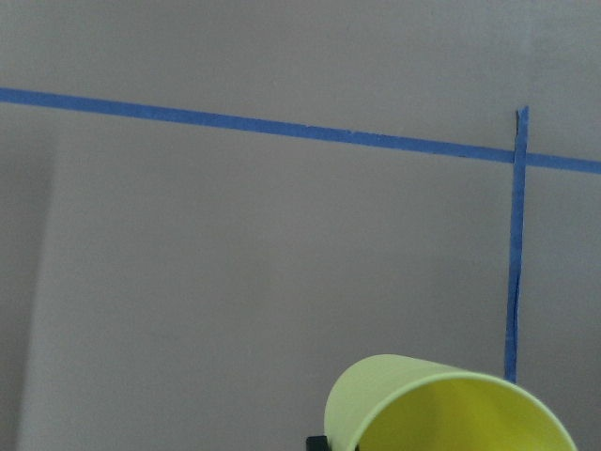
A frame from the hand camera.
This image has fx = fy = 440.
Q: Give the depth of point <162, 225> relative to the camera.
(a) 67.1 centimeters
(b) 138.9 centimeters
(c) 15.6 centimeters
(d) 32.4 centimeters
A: (d) 32.4 centimeters
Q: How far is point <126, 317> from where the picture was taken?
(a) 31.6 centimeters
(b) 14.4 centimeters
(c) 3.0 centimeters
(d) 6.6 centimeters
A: (a) 31.6 centimeters
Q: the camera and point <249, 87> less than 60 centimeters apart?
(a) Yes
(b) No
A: (a) Yes
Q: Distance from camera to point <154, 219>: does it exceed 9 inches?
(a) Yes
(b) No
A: (a) Yes
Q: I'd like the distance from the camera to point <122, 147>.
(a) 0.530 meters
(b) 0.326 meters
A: (b) 0.326 meters
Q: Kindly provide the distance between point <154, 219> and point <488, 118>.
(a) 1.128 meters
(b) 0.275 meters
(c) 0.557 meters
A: (b) 0.275 meters
